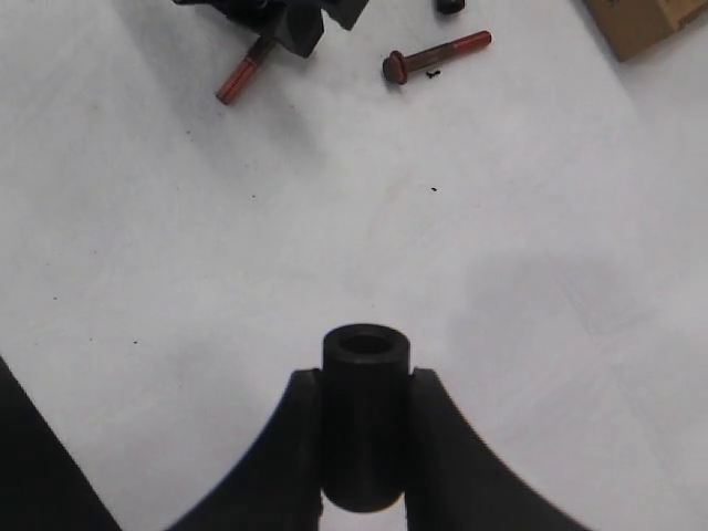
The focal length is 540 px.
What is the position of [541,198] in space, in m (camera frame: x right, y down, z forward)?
(0.124, -0.029, 0.369)

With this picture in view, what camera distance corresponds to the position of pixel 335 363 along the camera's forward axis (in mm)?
103

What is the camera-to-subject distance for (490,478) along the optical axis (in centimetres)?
7.6

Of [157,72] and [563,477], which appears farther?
[563,477]

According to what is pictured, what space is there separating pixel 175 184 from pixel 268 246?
0.07 m

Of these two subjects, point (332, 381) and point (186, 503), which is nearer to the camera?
point (332, 381)

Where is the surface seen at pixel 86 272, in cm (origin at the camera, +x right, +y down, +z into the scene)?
(-15.7, 1.8, 31.6)

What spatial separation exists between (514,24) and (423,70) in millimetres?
73

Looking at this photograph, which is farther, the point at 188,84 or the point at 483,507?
the point at 188,84

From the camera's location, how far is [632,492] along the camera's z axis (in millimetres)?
376

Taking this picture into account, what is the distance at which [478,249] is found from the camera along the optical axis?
36.0 centimetres

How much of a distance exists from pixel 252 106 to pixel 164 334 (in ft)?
0.48

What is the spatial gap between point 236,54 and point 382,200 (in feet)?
0.42

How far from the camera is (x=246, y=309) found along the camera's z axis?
0.33 meters

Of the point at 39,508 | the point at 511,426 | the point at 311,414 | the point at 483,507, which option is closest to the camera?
the point at 483,507

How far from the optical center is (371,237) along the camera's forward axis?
0.35 m

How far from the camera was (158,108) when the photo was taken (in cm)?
32.5

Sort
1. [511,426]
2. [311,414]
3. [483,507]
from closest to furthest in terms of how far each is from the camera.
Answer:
[483,507] < [311,414] < [511,426]

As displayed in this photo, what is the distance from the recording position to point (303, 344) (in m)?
0.34

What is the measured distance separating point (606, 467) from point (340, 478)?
33.6 cm

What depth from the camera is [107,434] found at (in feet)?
1.04

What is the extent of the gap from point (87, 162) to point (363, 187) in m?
0.16

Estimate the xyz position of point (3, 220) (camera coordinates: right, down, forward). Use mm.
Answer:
(-200, -12, 309)
